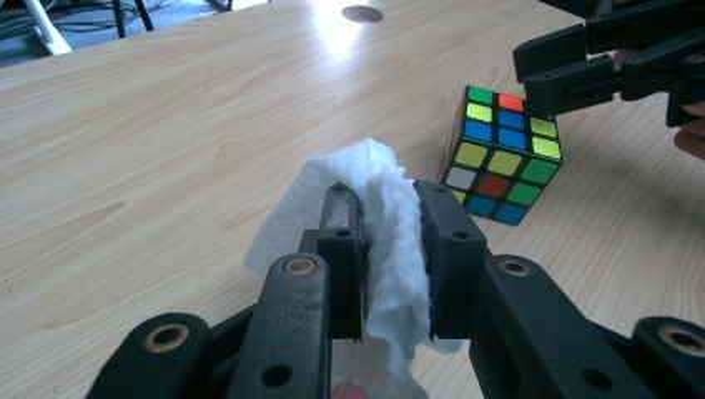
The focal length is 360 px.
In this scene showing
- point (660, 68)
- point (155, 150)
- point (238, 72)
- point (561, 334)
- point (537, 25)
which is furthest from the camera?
point (537, 25)

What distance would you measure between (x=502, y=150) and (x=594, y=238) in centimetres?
9.8

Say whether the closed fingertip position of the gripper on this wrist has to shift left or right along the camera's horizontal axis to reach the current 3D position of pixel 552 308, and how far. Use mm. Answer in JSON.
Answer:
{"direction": "right", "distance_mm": 22}

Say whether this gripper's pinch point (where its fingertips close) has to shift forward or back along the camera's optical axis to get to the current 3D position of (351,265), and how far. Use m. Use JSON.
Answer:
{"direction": "back", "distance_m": 0.038}

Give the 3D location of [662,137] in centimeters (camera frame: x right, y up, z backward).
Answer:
(27.0, 5.5, -31.2)

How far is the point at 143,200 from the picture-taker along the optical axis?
218 mm

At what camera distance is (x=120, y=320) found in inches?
6.73

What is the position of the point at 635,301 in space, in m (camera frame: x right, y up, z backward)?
(0.160, -0.057, -0.202)

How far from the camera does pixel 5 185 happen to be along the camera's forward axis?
216 millimetres

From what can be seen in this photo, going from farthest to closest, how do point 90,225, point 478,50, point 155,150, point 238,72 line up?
point 478,50 → point 238,72 → point 155,150 → point 90,225

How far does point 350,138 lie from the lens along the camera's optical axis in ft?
0.89

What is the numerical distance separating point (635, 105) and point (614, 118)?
4.3cm

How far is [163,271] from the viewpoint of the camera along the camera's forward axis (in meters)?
0.19

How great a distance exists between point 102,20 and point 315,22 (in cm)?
163.9

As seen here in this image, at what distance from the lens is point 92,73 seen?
0.30 metres

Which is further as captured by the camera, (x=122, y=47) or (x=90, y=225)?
(x=122, y=47)

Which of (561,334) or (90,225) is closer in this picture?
(561,334)

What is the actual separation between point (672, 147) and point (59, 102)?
0.49m

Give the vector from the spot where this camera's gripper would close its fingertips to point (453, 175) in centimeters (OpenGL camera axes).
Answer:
(5.0, 2.2, -9.9)

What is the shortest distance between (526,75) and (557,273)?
0.13 metres

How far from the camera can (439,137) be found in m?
0.28

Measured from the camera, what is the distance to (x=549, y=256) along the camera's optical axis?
21.7cm

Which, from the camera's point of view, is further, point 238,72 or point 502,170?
point 238,72

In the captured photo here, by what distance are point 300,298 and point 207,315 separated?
0.14 meters

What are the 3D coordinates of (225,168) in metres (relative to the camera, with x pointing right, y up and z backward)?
(-0.085, 0.021, -0.240)

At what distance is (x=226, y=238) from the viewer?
0.20m

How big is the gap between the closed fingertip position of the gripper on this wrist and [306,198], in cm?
2.7
